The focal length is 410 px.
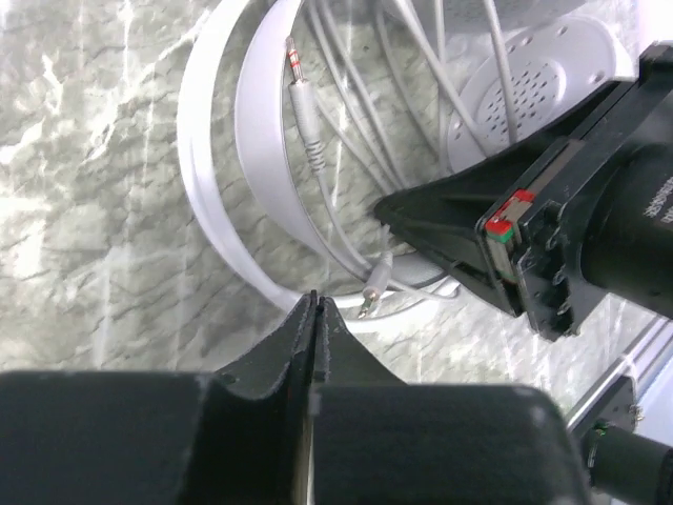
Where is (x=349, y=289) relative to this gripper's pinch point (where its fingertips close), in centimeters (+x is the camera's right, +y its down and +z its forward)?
(1.4, 0.1, 7.9)

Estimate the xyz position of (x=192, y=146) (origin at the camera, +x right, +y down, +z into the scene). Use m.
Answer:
(-0.053, -0.040, 0.152)

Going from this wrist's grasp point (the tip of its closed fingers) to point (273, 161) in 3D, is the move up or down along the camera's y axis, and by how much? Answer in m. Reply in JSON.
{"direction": "up", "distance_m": 0.055}

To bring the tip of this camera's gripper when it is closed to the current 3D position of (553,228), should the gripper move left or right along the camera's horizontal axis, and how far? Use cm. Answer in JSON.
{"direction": "right", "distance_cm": 7.8}

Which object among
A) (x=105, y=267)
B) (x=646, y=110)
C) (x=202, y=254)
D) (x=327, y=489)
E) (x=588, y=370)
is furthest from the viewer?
(x=588, y=370)

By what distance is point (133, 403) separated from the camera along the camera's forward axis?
0.110ft

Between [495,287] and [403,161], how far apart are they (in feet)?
0.356

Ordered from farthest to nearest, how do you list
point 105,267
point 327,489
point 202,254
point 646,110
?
point 202,254 → point 105,267 → point 646,110 → point 327,489

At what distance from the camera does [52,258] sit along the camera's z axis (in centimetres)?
14.9

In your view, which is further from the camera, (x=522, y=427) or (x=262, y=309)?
(x=262, y=309)

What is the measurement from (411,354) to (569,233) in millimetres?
143

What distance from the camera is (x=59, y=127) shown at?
0.148 m

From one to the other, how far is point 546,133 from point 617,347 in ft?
1.255

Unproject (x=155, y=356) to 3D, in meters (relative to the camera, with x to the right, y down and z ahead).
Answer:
(-0.075, 0.042, 0.171)

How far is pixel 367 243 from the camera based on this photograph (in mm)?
235

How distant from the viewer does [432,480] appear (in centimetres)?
3.0

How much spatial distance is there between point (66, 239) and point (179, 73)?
0.081m

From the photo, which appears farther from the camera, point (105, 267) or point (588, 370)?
point (588, 370)

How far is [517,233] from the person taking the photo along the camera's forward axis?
138 mm

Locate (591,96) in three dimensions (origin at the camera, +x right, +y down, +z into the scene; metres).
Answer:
(0.108, -0.067, 0.171)

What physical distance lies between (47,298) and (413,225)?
0.495 ft

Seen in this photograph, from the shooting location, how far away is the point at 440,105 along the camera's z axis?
261 millimetres

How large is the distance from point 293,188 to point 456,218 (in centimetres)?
7.5

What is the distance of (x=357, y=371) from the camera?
83mm

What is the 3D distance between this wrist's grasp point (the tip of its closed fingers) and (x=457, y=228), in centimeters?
6.4

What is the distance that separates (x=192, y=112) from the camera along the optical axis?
5.93 inches
